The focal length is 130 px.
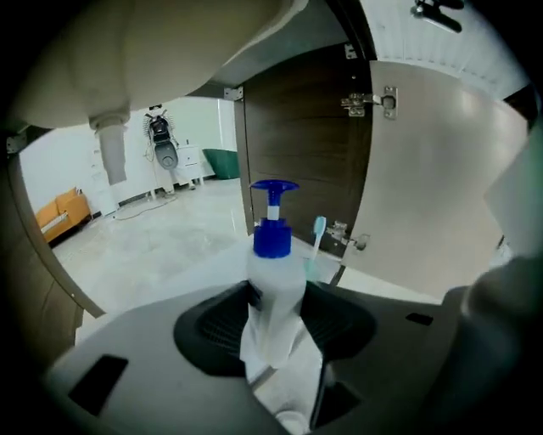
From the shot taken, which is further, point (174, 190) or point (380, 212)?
point (174, 190)

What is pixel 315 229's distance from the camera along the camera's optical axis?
214 mm

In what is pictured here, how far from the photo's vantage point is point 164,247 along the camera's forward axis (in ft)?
2.36

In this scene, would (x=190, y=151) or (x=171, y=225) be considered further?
(x=190, y=151)

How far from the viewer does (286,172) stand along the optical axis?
1.182 ft

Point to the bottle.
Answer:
(273, 279)

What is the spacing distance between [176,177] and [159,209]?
86.9cm

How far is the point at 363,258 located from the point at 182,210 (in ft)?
5.20

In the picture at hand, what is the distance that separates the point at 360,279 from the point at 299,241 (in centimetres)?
41.1

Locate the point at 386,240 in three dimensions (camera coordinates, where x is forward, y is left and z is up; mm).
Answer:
(214, -240, -50)

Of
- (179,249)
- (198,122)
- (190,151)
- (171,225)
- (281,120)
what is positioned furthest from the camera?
(198,122)

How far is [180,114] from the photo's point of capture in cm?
191.1

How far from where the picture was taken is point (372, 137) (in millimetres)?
166

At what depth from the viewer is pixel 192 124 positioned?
7.156ft

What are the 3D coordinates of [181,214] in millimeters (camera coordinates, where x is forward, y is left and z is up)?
(1164, 933, 29)

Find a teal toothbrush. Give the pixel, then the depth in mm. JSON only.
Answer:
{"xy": [317, 237], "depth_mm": 210}

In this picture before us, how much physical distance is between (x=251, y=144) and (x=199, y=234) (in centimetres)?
75.8

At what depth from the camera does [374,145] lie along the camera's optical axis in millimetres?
170

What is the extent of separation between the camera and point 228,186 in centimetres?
210.2
